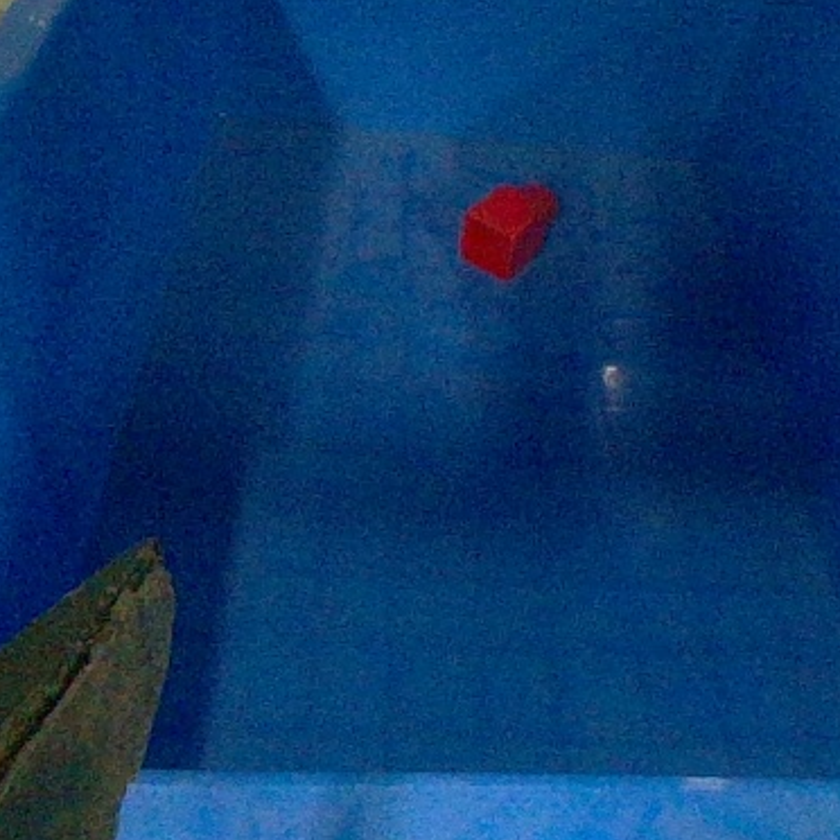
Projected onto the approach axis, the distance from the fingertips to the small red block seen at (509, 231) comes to 14.8 in.
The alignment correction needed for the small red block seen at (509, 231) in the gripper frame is 0.3 in to the right and 4.2 in down.
